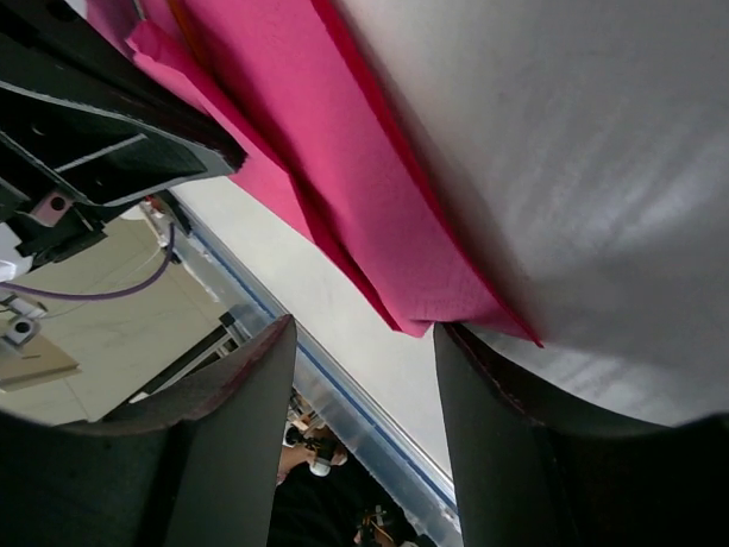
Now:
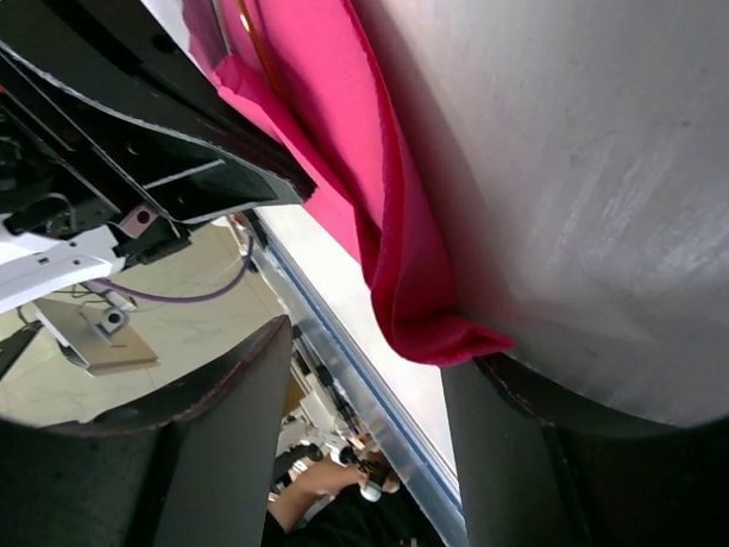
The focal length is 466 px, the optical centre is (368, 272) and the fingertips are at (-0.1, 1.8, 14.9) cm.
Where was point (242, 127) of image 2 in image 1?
[161, 98]
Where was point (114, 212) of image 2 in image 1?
[22, 201]
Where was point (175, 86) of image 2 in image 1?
[80, 57]
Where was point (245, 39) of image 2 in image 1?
[159, 3]
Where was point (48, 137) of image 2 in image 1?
out of view
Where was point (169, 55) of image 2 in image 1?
[69, 23]
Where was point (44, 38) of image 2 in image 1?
out of view
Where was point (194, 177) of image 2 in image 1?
[112, 156]
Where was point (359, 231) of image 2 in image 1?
[299, 198]
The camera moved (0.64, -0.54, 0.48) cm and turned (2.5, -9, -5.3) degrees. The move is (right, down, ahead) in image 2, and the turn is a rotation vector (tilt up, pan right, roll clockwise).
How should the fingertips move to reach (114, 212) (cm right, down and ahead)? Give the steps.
In image 1: (22, 201)
Lens distortion: small
With the camera's turn undone = (22, 201) rotated by (-2.5, 9, 5.3) degrees = (132, 202)
Disparity in x = 132 - 114 = 18 px
Pixels from centre = 132 - 368 = -236 px
Depth = (focal length * move right - pixels from centre * move ahead) / disparity = (466 * 0.64 - (-236) * 0.48) / 18 = (298.24 - (-113.28)) / 18 = 411.52 / 18 = 22.9 cm
Right of the camera: about -12.7 cm
Down from the camera: about -3.0 cm
From the fingertips = (right, down, depth) - fingertips = (-12.7, -3.0, 22.9) - (-0.1, 1.8, 14.9) = (-12.6, -4.8, 8.0) cm
Between the fingers? no
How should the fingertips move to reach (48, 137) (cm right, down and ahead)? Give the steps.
In image 1: out of view, so can't triangulate
Estimated depth: about 19.6 cm
Right of the camera: about -13.7 cm
Down from the camera: about -5.8 cm
From the fingertips = (right, down, depth) - fingertips = (-13.7, -5.8, 19.6) - (-0.1, 1.8, 14.9) = (-13.6, -7.6, 4.7) cm
Between the fingers? no
